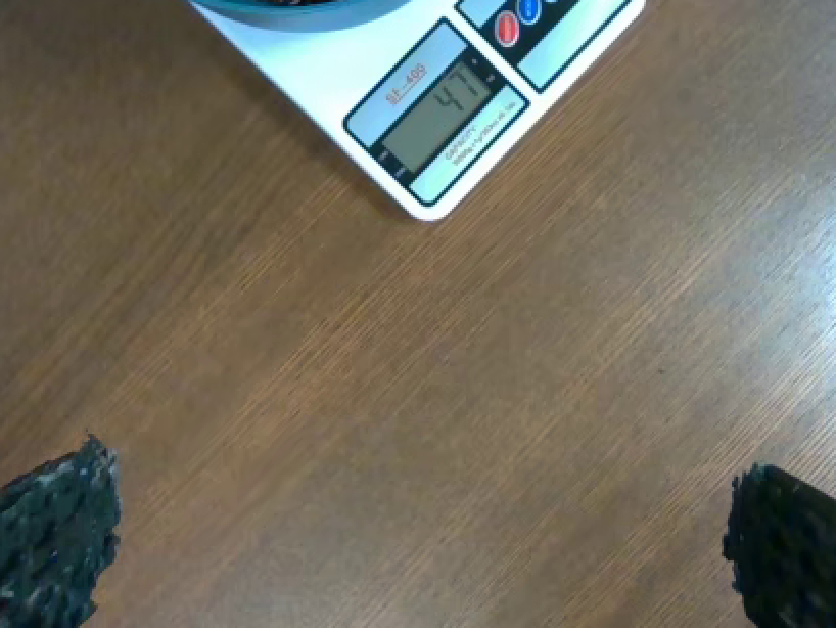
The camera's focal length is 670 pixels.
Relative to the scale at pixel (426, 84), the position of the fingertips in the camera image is lower.
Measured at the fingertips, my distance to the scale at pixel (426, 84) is 9.2 inches.
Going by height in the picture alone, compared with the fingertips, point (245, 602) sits lower.
